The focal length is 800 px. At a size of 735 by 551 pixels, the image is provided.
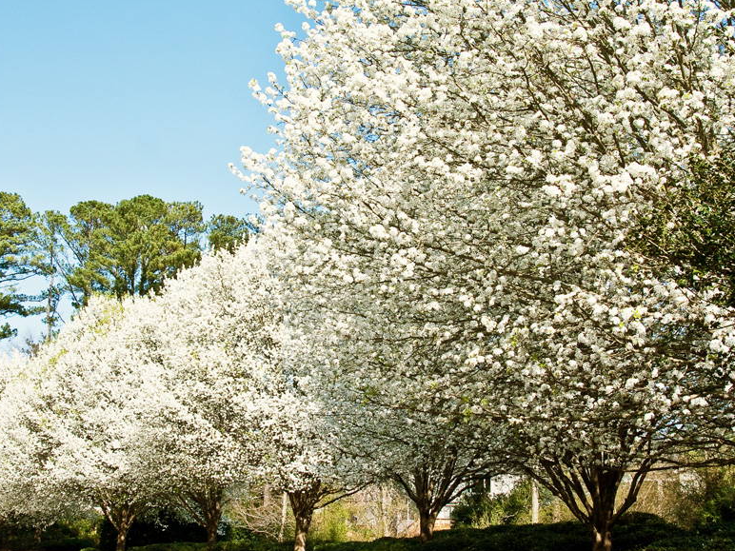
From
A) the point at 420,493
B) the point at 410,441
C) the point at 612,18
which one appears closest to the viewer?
the point at 612,18

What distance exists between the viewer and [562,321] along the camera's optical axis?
28.1 feet

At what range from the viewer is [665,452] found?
44.0 ft

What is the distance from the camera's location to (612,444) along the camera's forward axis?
12523mm

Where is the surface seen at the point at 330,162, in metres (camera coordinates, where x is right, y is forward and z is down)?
(-0.51, 11.02, -1.56)

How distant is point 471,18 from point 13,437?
34204mm

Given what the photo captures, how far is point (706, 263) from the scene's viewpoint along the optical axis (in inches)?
269

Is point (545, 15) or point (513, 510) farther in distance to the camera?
point (513, 510)

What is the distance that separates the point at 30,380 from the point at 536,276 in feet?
121

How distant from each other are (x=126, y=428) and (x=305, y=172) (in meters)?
20.8

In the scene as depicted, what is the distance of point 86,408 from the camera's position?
35.8m

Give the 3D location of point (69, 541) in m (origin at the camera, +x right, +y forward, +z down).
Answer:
(-16.18, 43.45, 14.49)

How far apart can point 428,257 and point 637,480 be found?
10236mm

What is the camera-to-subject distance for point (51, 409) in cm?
3820

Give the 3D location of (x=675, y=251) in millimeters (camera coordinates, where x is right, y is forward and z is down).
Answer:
(2738, 7132, -212)

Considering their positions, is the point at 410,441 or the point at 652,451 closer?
the point at 652,451

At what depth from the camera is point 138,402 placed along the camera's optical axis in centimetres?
2896

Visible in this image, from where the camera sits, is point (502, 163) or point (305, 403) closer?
point (502, 163)

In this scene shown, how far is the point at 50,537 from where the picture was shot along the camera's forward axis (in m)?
44.7

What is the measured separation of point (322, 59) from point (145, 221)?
2074 inches

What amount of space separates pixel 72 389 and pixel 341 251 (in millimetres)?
30790

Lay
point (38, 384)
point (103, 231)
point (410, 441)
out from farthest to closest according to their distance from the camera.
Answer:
1. point (103, 231)
2. point (38, 384)
3. point (410, 441)

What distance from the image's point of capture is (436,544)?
68.2 ft
